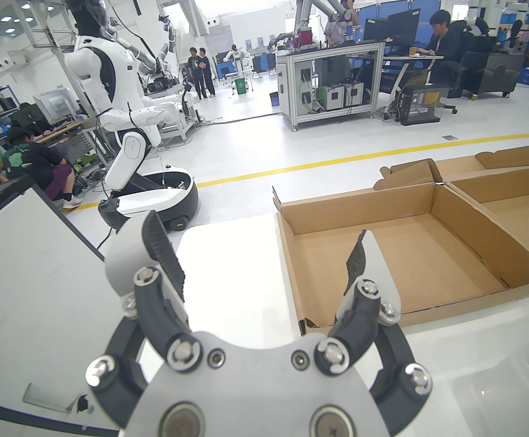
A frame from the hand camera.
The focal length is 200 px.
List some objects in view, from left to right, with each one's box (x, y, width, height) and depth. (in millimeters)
white humanoid robot: [65, 0, 133, 230]; 978 mm
white desk: [223, 67, 31, 28]; 5659 mm
white humanoid robot: [223, 44, 27, 28]; 5258 mm
green trash bin: [234, 78, 12, 17]; 5653 mm
black office chair: [252, 57, 11, 22]; 5505 mm
black office chair: [267, 53, 9, 23]; 5412 mm
blue trash bin: [269, 92, 10, 15]; 4183 mm
brown cardboard box: [274, 181, 255, 152]; 311 mm
black computer monitor: [363, 18, 25, 23]; 2426 mm
white desk: [383, 55, 60, 58]; 2246 mm
black computer monitor: [387, 9, 33, 37]; 2055 mm
black office chair: [431, 20, 43, 94]; 2309 mm

